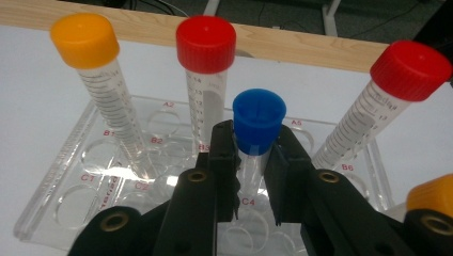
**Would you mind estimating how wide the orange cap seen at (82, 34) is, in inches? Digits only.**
0.8

